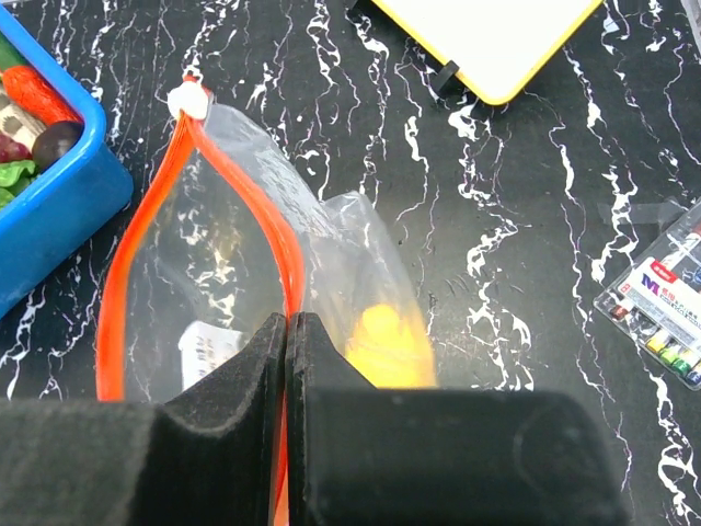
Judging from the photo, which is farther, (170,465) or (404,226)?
(404,226)

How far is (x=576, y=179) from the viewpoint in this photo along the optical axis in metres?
0.47

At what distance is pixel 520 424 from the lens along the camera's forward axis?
0.03m

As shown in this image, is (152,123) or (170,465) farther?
(152,123)

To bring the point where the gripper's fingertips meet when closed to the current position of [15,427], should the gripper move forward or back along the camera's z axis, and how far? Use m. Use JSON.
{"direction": "back", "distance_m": 0.118}

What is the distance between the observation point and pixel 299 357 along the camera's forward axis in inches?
4.01

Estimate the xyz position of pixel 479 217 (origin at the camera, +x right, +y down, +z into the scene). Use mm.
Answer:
(123, -43, 467)

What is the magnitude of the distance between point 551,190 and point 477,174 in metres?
0.07

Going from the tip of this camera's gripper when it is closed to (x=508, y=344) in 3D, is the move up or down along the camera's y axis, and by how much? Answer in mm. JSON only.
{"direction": "down", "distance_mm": 53}

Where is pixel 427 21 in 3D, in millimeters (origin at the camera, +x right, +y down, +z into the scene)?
(79, -250, 500)

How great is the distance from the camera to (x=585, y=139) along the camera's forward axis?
0.48m

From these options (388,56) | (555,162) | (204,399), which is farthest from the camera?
(388,56)

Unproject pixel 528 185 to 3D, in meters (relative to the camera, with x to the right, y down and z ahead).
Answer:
(0.171, -0.074, 0.472)

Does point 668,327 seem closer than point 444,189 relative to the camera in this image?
Yes

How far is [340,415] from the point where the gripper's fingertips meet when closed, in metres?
0.11

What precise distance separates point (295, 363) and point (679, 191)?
481mm

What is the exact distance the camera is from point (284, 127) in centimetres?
52.0

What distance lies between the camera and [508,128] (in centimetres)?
49.2

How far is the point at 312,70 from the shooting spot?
540 millimetres

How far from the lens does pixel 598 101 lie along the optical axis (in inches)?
19.37

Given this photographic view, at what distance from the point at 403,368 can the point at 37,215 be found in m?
0.35

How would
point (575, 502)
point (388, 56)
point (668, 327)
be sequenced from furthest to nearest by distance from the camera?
point (388, 56) → point (668, 327) → point (575, 502)

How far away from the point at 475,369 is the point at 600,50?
14.01 inches

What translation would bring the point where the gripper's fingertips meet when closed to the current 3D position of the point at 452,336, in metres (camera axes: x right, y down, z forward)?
(0.111, 0.048, 0.287)

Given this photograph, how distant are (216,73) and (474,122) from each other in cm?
30.2

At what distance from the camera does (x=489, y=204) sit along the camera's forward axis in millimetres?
470

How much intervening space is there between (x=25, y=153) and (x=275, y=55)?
0.29 m
